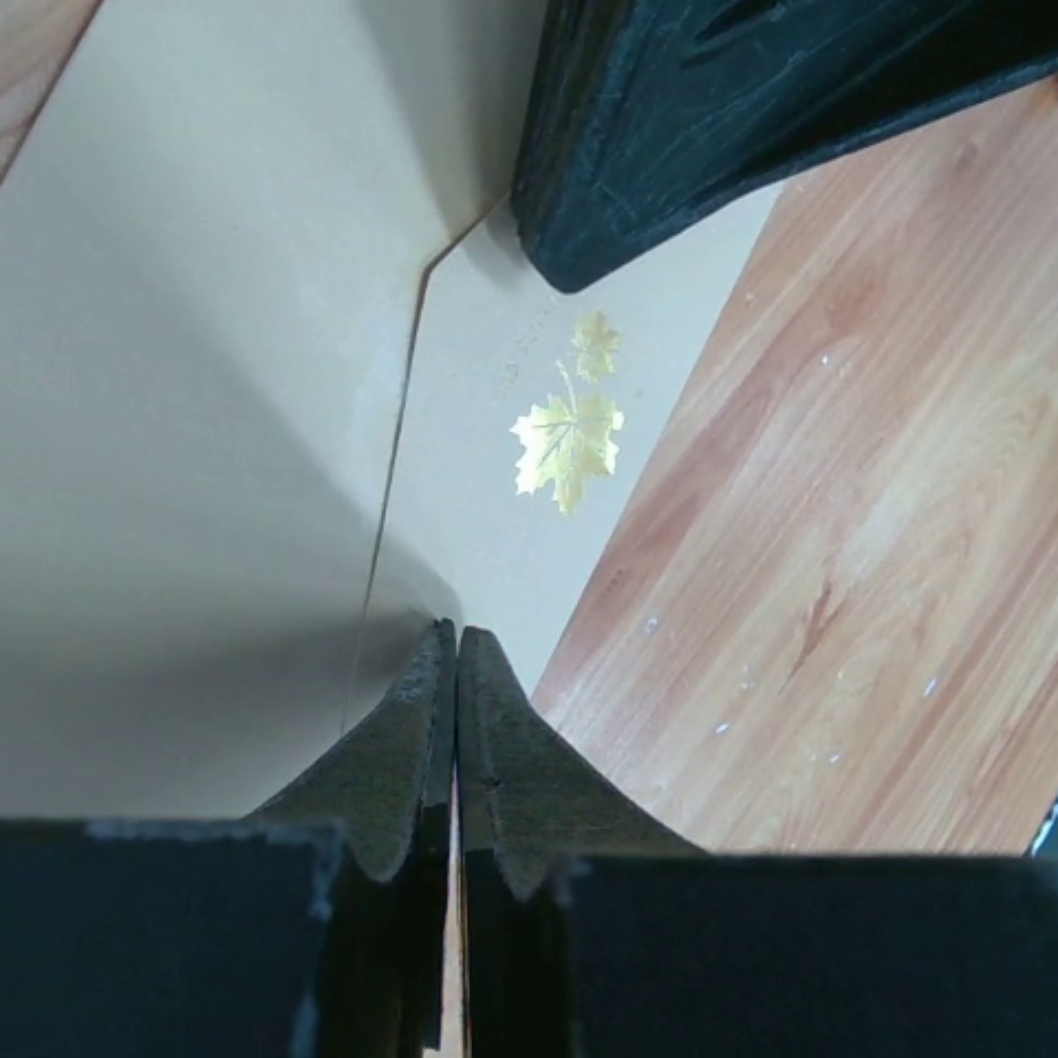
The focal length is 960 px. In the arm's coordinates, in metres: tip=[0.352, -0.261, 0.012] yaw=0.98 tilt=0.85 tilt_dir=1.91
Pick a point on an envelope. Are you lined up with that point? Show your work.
Envelope: at (177, 494)
Spot straight below the gripper: (436, 639)
Error right in the picture ≈ -0.041 m
Error up in the picture ≈ 0.028 m
Picture right, in the arm's axes = (cos(yaw), sin(yaw)) = (cos(0.98), sin(0.98)) = (0.557, 0.830)
Picture up, in the arm's axes = (-sin(yaw), cos(yaw)) = (-0.830, 0.557)
Move = error right × picture right + error up × picture up = -0.041 × (0.557, 0.830) + 0.028 × (-0.830, 0.557) = (-0.046, -0.018) m
Goal = tip + move = (0.352, -0.261) + (-0.046, -0.018) = (0.306, -0.279) m
Distance to move = √((-0.046)² + (-0.018)²) = 0.049 m
Lined up (within 0.02 m)? 0.049 ≥ 0.02, so no
